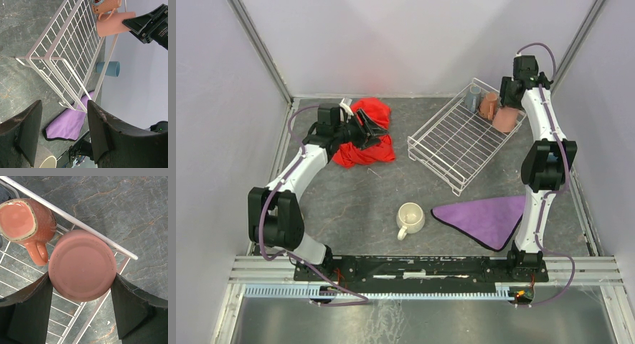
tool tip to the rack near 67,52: 35.2 centimeters
